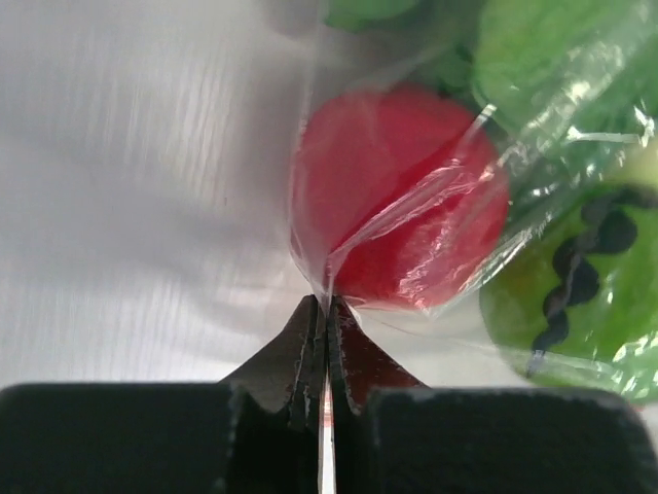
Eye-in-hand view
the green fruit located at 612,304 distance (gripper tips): 11.8 cm
